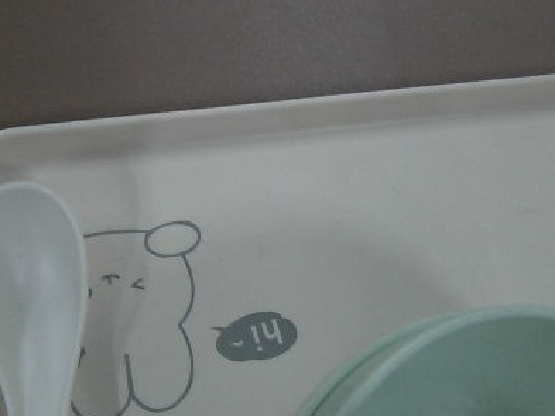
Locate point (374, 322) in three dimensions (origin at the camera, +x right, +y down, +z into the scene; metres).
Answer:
(0.035, 0.041, 0.235)

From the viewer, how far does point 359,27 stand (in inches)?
10.17

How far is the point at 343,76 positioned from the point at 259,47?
0.034 metres

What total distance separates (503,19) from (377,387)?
0.164m

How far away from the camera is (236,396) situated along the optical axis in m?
0.220

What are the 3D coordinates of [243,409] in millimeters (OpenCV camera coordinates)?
(-11, 68, 220)

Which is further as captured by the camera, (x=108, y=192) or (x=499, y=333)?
(x=108, y=192)

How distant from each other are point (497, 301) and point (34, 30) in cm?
19.5

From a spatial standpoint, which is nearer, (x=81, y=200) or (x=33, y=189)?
(x=33, y=189)

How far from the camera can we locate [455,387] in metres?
0.198

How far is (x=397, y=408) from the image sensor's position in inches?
7.78

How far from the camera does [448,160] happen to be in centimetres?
25.4

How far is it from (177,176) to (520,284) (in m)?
0.133

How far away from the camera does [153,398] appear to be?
0.703 feet

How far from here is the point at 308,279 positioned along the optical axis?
23.3cm

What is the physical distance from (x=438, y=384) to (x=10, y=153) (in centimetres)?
15.6

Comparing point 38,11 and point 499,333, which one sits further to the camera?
point 38,11

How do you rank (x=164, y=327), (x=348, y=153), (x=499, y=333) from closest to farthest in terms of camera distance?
(x=499, y=333), (x=164, y=327), (x=348, y=153)

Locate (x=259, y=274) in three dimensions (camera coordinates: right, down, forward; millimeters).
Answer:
(-6, 23, 230)

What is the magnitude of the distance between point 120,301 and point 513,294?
5.65 inches

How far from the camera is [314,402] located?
8.44 inches

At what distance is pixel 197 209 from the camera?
230mm

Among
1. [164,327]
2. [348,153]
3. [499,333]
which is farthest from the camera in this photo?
[348,153]
